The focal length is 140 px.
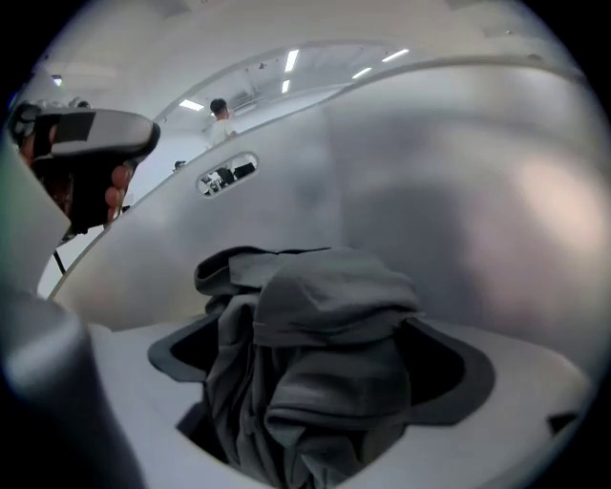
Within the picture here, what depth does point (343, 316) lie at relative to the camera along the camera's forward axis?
6.9 centimetres

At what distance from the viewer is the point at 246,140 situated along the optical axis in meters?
0.136

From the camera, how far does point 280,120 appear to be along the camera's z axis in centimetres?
13.6

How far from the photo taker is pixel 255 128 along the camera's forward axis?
132 mm

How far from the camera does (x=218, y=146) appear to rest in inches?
5.05

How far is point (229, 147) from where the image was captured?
0.437 ft

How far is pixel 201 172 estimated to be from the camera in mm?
134
